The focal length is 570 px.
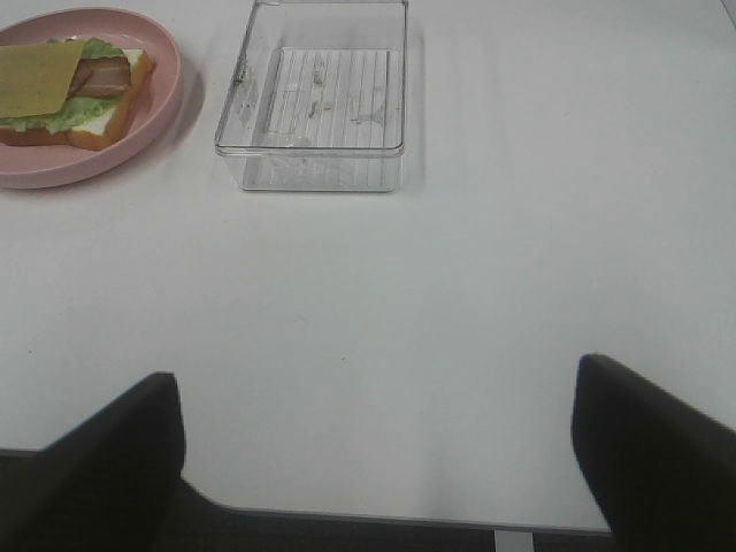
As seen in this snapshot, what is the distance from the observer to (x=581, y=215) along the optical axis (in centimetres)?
41.0

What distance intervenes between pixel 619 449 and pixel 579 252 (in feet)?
1.02

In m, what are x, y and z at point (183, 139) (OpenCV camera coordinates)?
(-0.150, -0.094, 0.468)

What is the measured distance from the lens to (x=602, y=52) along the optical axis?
50.8 centimetres

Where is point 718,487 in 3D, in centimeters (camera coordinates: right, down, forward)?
(4.4, 2.9, 7.3)

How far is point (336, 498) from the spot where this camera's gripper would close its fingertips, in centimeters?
21.5

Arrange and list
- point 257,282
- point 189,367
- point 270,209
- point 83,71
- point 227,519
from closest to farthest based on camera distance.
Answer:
point 227,519 → point 189,367 → point 257,282 → point 270,209 → point 83,71

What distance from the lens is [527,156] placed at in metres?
0.44

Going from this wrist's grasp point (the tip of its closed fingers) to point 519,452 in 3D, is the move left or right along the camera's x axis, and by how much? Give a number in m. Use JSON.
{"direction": "right", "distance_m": 0.083}

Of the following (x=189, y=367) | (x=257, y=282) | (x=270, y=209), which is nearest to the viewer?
(x=189, y=367)

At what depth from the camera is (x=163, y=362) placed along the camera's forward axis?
35.9cm

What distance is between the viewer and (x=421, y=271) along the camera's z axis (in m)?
0.39

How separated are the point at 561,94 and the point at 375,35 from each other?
172 millimetres

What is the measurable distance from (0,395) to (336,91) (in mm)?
330

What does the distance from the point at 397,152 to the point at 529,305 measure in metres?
0.13

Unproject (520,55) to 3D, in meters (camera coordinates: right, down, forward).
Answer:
(0.134, -0.176, 0.510)

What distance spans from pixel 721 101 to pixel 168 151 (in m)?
0.45

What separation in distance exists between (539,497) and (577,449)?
0.706 feet

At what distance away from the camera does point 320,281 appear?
1.272ft

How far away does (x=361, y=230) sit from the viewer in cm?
41.0

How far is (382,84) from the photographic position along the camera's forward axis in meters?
0.50

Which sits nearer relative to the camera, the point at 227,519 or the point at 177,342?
the point at 227,519

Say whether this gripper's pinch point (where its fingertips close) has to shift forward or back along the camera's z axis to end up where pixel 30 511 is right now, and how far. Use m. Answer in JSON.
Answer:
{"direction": "back", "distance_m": 0.050}

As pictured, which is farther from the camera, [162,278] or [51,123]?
[51,123]

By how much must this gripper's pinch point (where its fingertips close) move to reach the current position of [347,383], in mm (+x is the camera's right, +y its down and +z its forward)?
(-12, 46, 226)

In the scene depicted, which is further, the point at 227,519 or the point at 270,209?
the point at 270,209

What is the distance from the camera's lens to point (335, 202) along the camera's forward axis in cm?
42.5
